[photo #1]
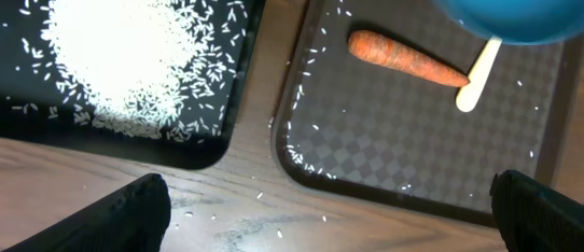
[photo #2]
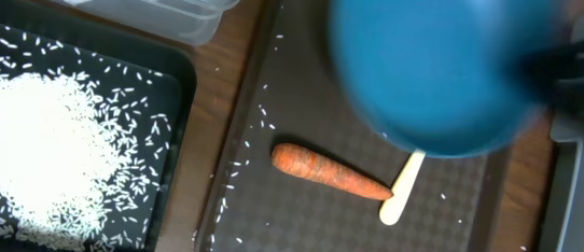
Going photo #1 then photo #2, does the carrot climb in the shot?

no

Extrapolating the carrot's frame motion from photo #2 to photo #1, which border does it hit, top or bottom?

top

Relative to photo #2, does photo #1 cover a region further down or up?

down

